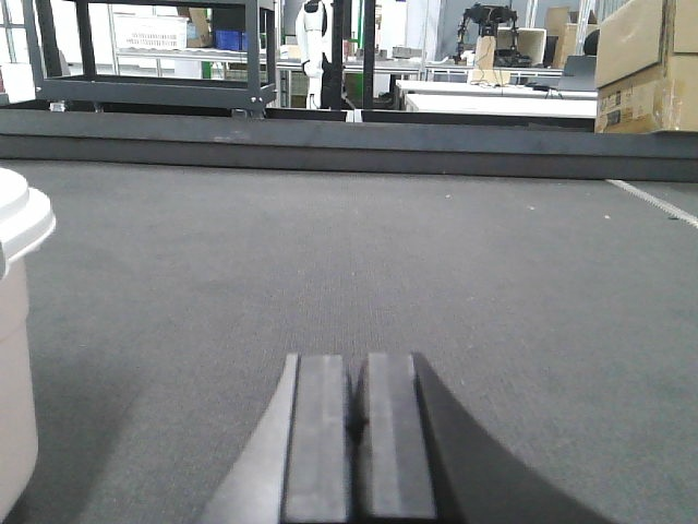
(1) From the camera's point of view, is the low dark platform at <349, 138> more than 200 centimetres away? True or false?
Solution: false
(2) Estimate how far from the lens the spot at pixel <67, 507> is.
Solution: 26.0 centimetres
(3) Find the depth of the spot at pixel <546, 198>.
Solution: 87.3 centimetres
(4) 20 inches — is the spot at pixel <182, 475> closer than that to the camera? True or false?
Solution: true
